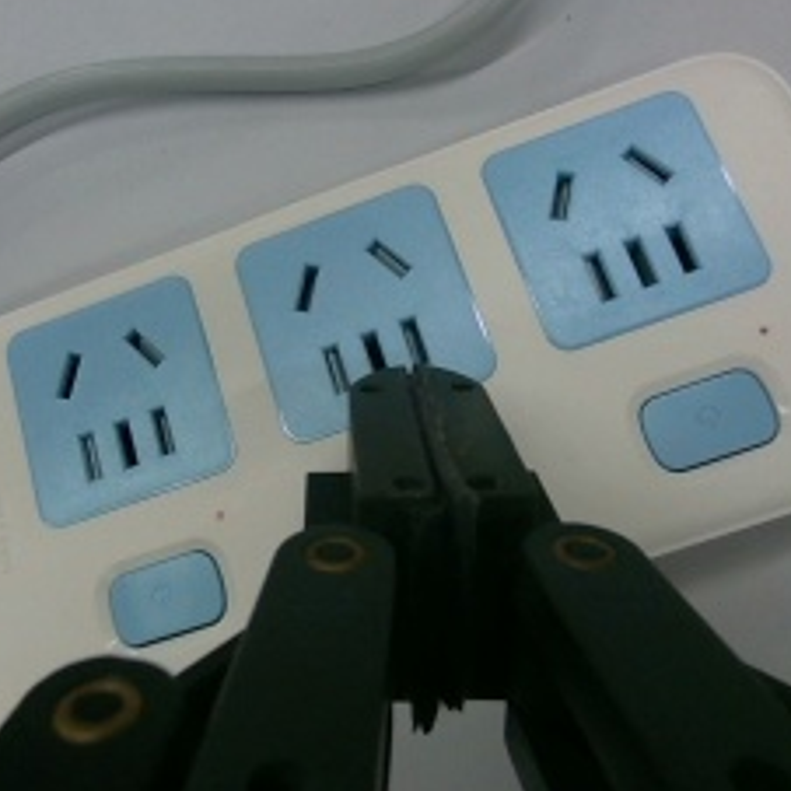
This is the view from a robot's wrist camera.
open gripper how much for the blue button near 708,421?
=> Roughly 1.1 centimeters
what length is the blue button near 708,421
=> Roughly 1.8 centimeters
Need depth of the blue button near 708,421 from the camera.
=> Roughly 10.8 centimeters
